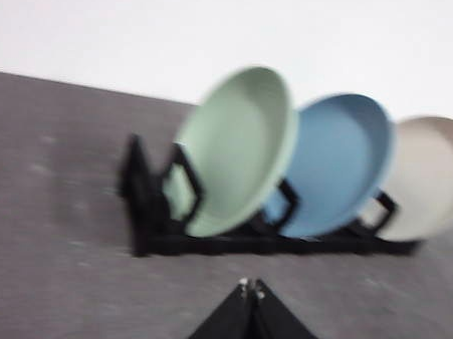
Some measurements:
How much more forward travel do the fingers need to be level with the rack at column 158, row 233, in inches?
12.3in

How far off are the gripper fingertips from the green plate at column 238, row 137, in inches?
15.9in

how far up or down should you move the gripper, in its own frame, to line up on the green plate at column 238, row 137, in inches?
1.6in down

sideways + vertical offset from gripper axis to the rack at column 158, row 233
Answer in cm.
9.6cm left; 12.1cm down

